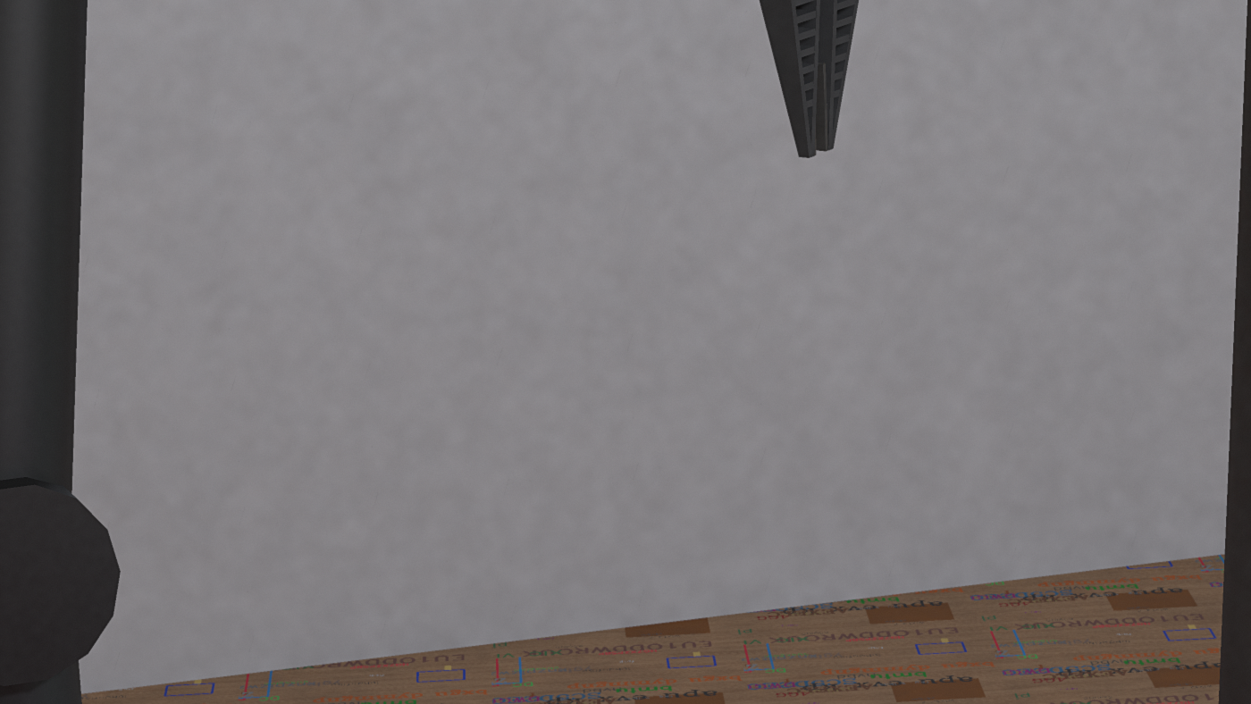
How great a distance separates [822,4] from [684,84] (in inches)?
101.75

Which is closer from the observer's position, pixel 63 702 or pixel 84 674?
pixel 63 702

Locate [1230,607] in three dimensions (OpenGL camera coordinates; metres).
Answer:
(0.201, -0.085, -1.348)

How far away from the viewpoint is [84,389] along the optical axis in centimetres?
434.0

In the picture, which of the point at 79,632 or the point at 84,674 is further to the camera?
the point at 84,674

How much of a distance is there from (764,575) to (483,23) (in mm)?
716

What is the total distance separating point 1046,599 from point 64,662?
3.115 m

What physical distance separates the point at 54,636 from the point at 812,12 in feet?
1.610

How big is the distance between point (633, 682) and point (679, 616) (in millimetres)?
218

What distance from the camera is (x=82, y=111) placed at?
5.074 feet

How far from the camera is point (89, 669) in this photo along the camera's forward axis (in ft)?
14.466

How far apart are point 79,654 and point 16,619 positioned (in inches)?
1.16

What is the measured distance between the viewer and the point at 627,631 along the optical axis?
4545 mm

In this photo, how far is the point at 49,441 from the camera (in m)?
1.557

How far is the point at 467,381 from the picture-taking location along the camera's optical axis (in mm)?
4448

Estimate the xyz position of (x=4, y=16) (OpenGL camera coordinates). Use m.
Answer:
(-0.232, 0.125, -1.513)

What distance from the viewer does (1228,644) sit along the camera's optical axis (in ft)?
4.438

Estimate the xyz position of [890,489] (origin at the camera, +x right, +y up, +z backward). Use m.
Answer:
(0.301, -0.156, -4.605)

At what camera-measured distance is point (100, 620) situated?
1.562 meters

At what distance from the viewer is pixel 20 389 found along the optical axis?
5.066ft

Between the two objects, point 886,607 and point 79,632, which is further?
point 886,607
